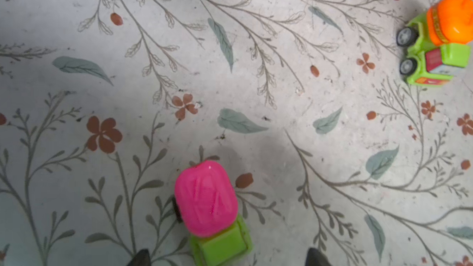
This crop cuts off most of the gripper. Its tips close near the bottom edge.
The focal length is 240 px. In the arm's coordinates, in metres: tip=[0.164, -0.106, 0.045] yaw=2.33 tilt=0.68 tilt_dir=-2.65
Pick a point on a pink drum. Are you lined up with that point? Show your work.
Pink drum: at (210, 209)
Where the gripper would land, going straight down: (220, 256)
Gap right in the picture ≈ -0.005 m
Gap up in the picture ≈ 0.020 m
Picture right, in the arm's axes = (cos(yaw), sin(yaw)) = (cos(2.33), sin(2.33)) = (-0.688, 0.725)
Picture up, in the arm's axes = (-sin(yaw), cos(yaw)) = (-0.725, -0.688)
Move = gap right × picture right + gap up × picture up = -0.005 × (-0.688, 0.725) + 0.020 × (-0.725, -0.688) = (-0.011, -0.017) m
New position = tip + move = (0.164, -0.106) + (-0.011, -0.017) = (0.153, -0.123) m
Distance to move = √((-0.011)² + (-0.017)²) = 0.02025 m
Lined up (within 0.02 m)? 0.02025 ≥ 0.02, so no
